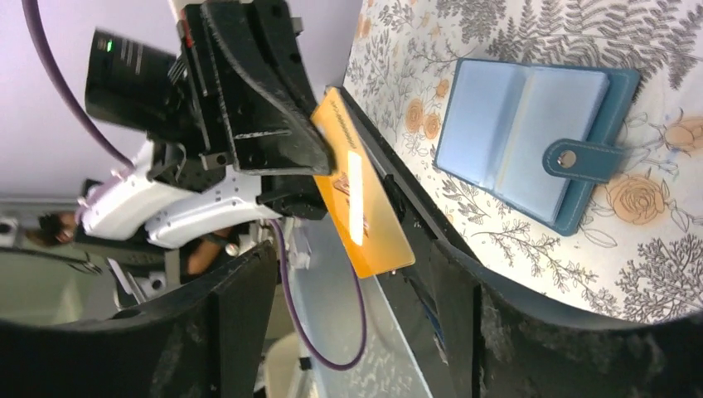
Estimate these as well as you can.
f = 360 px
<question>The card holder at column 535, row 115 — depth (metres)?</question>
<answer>0.248 m.</answer>
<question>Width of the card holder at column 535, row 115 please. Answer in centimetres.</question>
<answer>10.0 cm.</answer>
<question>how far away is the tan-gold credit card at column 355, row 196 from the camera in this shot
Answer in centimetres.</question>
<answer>17.0 cm.</answer>
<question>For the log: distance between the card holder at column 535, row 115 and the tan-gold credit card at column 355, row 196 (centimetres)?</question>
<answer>15.9 cm.</answer>
